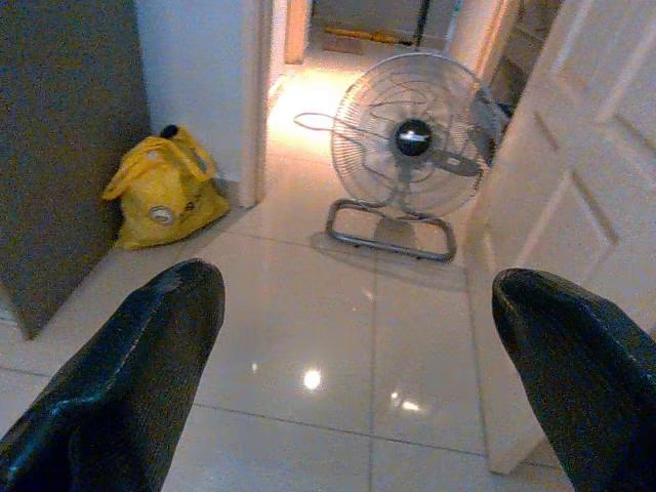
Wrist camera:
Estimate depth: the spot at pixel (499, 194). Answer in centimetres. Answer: around 108.8 cm
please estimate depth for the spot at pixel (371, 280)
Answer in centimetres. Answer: around 112.9 cm
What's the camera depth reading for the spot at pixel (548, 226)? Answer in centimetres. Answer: around 79.6 cm
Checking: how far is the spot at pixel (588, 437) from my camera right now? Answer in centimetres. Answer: around 7.2 cm
